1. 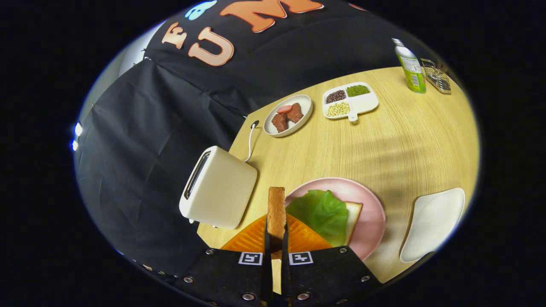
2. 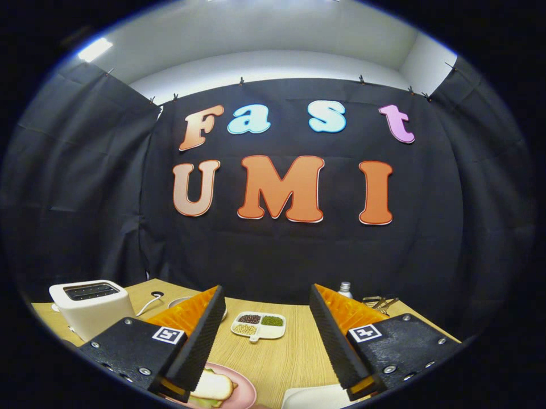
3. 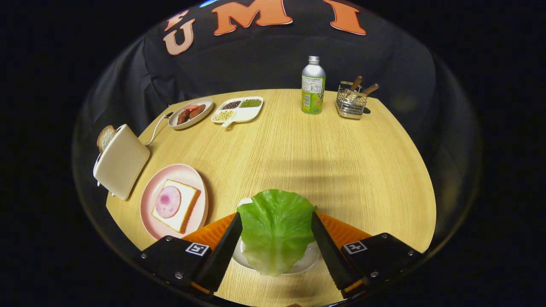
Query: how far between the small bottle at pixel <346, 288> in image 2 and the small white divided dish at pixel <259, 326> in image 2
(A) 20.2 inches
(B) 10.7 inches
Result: (B)
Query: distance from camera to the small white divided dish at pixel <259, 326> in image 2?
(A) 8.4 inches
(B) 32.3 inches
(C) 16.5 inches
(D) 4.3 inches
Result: (C)
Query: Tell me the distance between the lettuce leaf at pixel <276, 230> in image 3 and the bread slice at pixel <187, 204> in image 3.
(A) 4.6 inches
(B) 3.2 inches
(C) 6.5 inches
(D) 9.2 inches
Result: (C)
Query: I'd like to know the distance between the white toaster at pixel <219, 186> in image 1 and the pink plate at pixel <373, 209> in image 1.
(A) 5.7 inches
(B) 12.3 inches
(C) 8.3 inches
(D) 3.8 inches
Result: (B)
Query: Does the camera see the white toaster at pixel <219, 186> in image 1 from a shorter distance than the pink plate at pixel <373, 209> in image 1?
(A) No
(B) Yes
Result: (A)
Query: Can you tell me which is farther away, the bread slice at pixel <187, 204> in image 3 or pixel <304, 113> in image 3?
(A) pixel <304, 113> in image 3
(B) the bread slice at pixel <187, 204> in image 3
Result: (A)
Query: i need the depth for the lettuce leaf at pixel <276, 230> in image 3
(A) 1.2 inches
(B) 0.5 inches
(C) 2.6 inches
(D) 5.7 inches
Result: (D)
